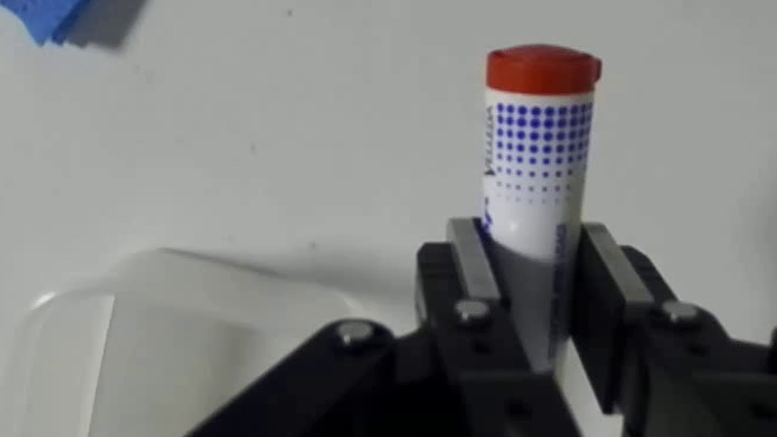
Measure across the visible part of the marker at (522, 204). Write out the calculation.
True span ≈ 1.7 cm
Edge pixels: (484, 200), (579, 212)
Span in pixels = √((579 − 484)² + (212 − 200)²) = 96 px
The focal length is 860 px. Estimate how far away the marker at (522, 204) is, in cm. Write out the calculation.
Distance from the camera = focal length × true span ÷ span in pixels = 860 × 1.7 ÷ 96 = 15.2 cm
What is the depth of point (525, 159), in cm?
15.5
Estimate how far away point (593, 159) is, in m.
0.270
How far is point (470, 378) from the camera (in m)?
0.108
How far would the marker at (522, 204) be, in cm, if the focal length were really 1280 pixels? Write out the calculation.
Distance from the camera = focal length × true span ÷ span in pixels = 1280 × 1.7 ÷ 96 = 22.7 cm
